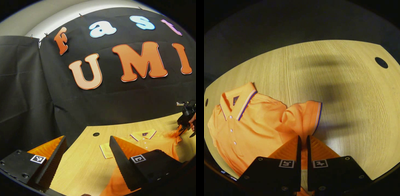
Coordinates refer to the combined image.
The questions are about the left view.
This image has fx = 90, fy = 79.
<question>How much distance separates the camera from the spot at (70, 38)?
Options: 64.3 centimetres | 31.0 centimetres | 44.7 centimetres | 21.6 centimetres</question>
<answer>64.3 centimetres</answer>
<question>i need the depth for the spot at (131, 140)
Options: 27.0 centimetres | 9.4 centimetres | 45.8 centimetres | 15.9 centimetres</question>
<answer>45.8 centimetres</answer>
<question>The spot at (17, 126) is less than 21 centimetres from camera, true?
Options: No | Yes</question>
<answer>No</answer>
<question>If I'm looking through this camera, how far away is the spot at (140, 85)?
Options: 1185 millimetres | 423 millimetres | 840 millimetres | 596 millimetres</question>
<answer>596 millimetres</answer>
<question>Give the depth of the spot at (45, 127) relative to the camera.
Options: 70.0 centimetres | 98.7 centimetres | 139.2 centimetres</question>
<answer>70.0 centimetres</answer>
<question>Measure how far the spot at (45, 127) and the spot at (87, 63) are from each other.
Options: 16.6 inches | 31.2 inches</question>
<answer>31.2 inches</answer>
